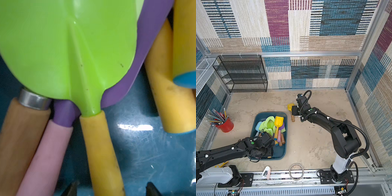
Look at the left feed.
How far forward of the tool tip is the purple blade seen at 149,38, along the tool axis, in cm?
2.4 cm
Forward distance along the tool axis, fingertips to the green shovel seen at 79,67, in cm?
1.0 cm
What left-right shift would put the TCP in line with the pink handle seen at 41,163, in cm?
left: 4.7 cm
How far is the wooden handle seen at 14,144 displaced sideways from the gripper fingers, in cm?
left: 6.2 cm
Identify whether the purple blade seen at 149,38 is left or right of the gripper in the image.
right
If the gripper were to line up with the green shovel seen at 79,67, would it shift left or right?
left
